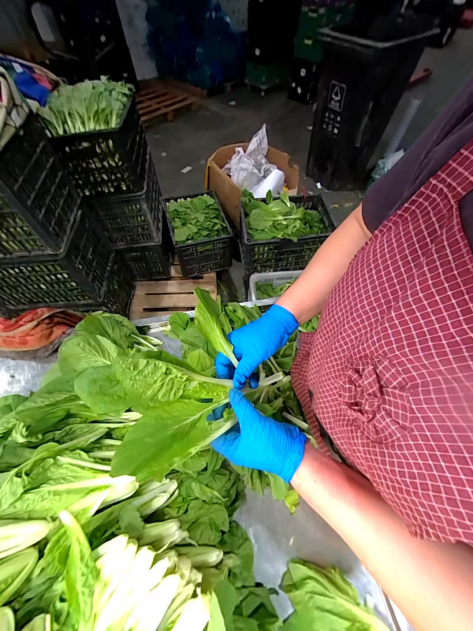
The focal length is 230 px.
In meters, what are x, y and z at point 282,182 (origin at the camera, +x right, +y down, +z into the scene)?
(0.304, -0.885, 1.546)

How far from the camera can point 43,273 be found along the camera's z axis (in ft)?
2.927

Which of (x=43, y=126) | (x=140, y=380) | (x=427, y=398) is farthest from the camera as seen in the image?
(x=43, y=126)

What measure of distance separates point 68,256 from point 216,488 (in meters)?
0.897

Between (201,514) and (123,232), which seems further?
(123,232)

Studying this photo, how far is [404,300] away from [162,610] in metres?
0.366

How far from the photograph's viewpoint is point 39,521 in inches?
10.34

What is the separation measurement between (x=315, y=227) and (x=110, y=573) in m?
1.367

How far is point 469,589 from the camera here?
0.618ft

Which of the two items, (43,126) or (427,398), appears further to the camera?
(43,126)

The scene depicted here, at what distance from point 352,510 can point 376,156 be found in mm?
2726

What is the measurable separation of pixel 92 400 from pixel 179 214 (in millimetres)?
1302

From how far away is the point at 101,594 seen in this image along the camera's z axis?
0.223m

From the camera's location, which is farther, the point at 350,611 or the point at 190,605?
the point at 350,611

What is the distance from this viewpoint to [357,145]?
1.794 meters

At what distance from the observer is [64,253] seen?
0.834 metres

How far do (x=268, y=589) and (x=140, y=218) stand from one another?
1286mm

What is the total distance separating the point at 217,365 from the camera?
0.360 m

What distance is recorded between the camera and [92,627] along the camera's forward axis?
218 millimetres

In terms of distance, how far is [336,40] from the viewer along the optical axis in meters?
1.587

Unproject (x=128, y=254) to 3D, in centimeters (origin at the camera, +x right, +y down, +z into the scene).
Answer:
(-60.1, -33.8, 129.0)

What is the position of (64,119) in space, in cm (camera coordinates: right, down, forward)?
(-64.2, -73.1, 86.9)

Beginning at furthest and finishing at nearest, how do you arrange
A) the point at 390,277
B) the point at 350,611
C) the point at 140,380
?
1. the point at 350,611
2. the point at 140,380
3. the point at 390,277
